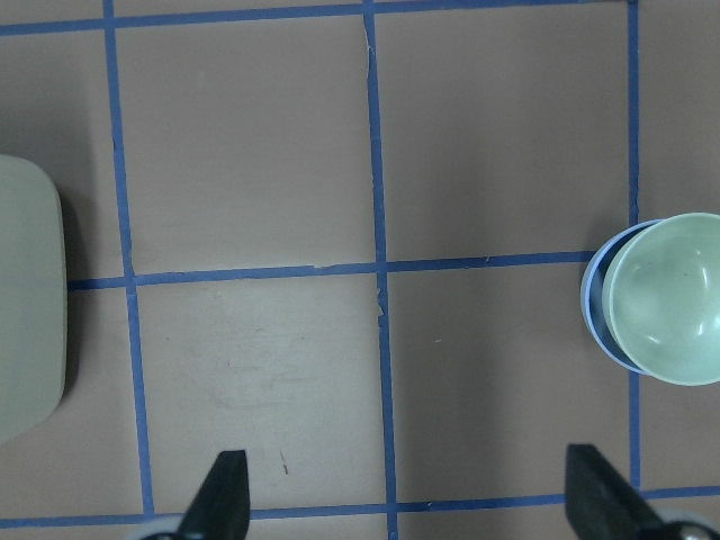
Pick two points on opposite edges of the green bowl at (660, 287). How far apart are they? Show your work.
Physical size ~ 13.3 cm
Opposite edges: (661, 222), (661, 379)
Size in pixels = 379 - 222 = 157 px
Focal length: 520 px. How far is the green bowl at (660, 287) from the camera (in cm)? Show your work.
Distance = focal length * physical size / size in pixels = 520 * 13.3 / 157 = 44.1 cm
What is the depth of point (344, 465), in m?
0.515
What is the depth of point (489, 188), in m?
0.494
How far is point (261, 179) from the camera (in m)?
0.495
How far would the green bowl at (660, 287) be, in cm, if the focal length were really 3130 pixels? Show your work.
Distance = focal length * physical size / size in pixels = 3130 * 13.3 / 157 = 265.2 cm
